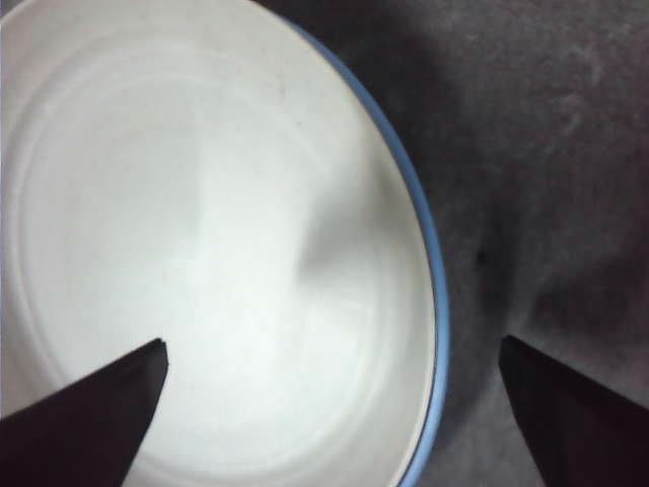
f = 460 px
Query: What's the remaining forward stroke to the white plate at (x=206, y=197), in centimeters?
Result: Approx. 6.1 centimeters
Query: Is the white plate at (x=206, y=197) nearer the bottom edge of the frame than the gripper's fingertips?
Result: No
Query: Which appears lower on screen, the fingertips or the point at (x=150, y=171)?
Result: The fingertips
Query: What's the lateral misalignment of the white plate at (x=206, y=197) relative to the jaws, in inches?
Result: Left by 1.9 inches
